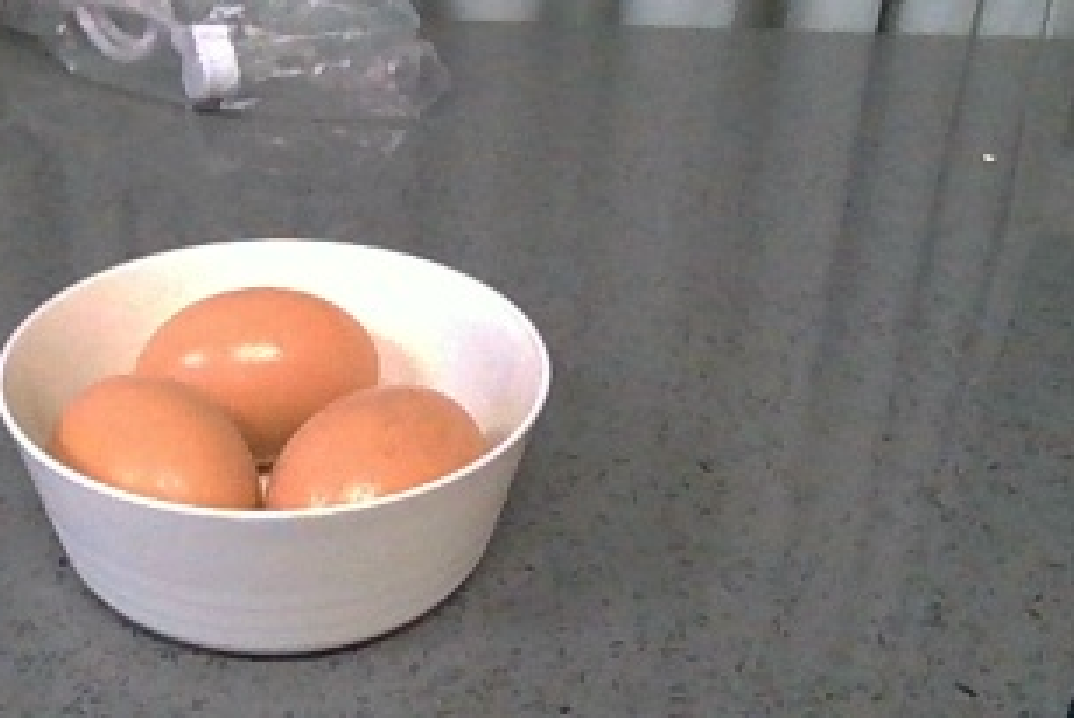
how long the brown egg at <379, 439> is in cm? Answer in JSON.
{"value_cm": 4.3}

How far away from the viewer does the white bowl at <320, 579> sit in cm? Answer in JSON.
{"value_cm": 27.0}

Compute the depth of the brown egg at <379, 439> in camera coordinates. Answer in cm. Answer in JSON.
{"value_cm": 28.2}

